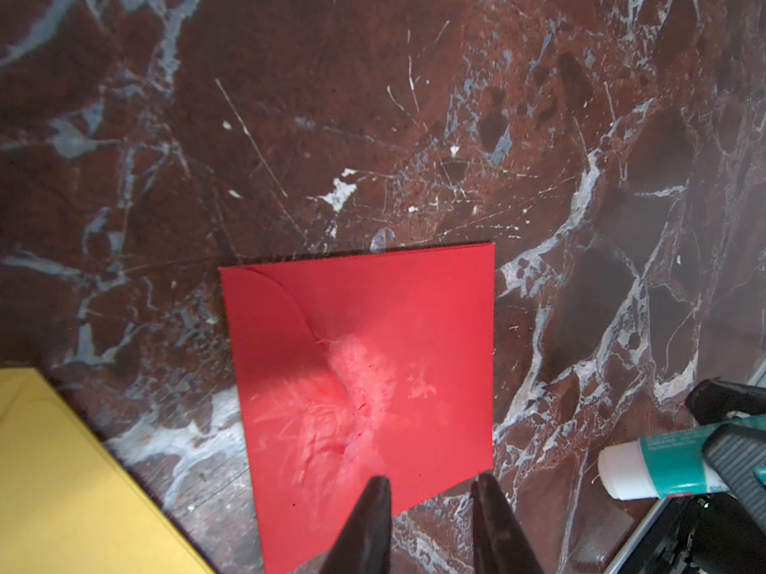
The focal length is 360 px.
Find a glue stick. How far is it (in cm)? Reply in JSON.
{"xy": [655, 467], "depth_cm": 15.0}
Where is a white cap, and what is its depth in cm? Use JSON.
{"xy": [627, 482], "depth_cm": 15.6}
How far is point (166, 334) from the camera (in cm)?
10.9
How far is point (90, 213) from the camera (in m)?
0.096
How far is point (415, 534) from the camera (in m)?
0.170
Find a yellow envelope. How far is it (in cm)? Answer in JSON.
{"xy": [47, 533], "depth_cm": 9.9}
